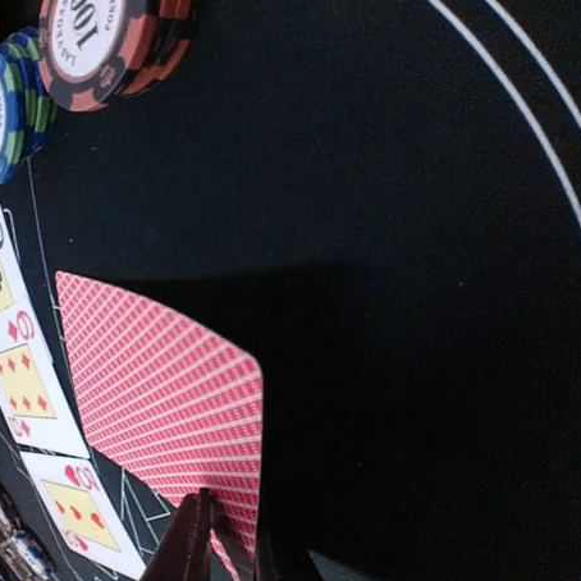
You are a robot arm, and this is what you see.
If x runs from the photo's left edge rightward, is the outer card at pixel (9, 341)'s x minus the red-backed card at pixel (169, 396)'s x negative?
Yes
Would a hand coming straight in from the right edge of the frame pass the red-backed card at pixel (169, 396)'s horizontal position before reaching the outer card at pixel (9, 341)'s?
Yes
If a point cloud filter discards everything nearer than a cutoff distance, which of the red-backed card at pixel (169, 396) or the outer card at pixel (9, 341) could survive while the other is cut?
The outer card
